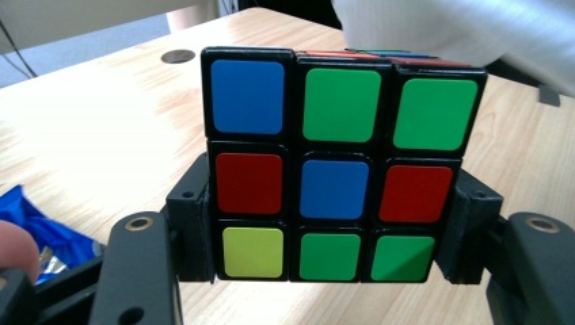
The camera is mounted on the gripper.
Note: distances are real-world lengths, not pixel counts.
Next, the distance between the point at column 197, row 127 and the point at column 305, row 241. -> Roughly 25.3 centimetres.
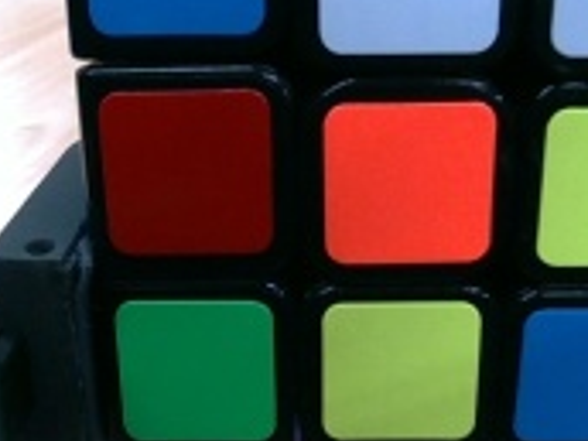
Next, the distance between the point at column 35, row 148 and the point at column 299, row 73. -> Roughly 23.0 centimetres.
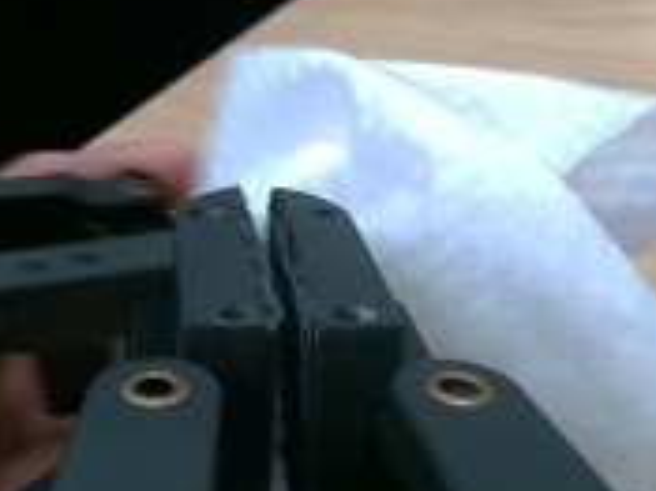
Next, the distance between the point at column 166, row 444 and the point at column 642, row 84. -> Roughly 37.9 centimetres.
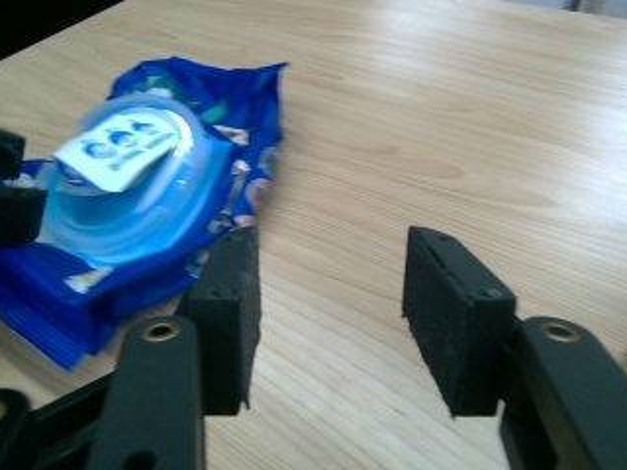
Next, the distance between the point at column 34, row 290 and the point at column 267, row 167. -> Roughly 12.5 centimetres.
